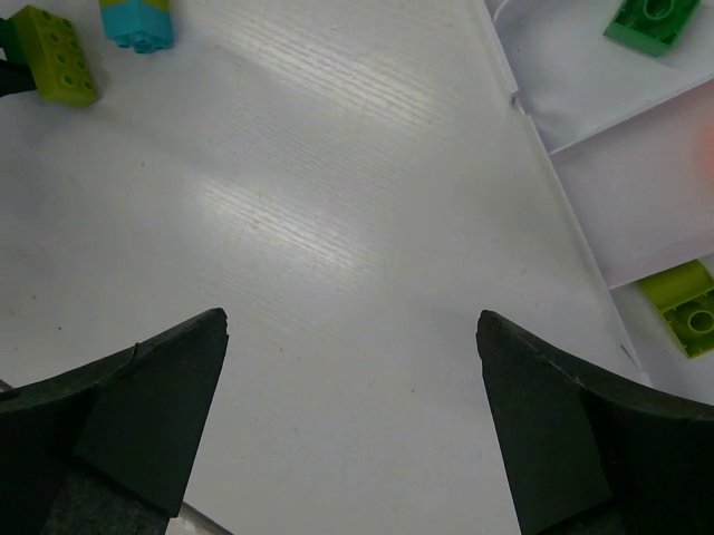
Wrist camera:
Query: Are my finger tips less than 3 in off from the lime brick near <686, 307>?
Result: no
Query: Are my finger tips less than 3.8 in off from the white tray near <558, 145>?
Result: no
